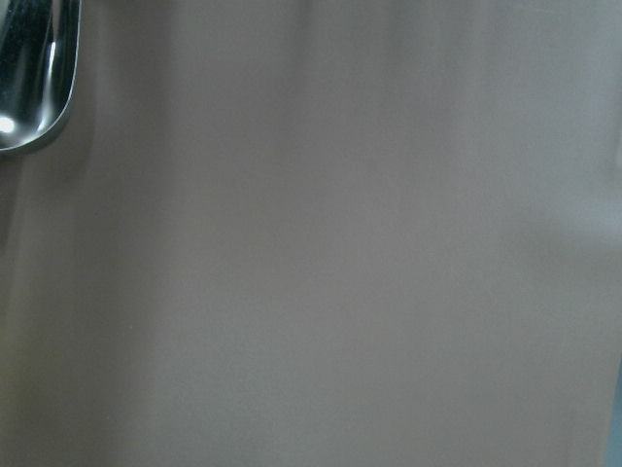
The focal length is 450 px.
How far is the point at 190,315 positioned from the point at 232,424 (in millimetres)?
96

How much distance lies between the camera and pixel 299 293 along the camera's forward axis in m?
0.36

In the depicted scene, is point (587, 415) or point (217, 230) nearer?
point (217, 230)

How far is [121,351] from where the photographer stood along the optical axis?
13.86 inches

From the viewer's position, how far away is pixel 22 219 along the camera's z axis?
0.34 m

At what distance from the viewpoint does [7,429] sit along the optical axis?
349 millimetres

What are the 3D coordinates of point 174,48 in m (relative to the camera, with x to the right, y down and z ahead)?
(-0.104, -0.138, 0.338)

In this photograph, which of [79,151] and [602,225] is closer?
[79,151]

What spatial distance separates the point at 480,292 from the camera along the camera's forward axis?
14.71 inches

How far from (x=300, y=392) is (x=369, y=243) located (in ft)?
0.44

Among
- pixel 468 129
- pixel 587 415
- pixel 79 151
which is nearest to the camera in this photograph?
pixel 79 151

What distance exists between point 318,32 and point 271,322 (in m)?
0.23

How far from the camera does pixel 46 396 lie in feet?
1.15

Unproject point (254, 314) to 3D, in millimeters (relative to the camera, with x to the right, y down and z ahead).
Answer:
(-46, 66, 359)

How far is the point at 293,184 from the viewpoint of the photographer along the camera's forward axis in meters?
0.35

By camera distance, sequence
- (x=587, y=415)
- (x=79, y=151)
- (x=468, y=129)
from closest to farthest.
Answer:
(x=79, y=151), (x=468, y=129), (x=587, y=415)

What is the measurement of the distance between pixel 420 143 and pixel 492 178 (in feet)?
0.22

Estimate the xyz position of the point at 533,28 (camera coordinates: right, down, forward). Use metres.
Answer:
(0.177, -0.163, 0.360)

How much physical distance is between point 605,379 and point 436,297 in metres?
0.17

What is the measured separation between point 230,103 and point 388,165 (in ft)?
0.43

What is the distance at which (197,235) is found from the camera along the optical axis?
0.35m

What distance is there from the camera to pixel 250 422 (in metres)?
0.37
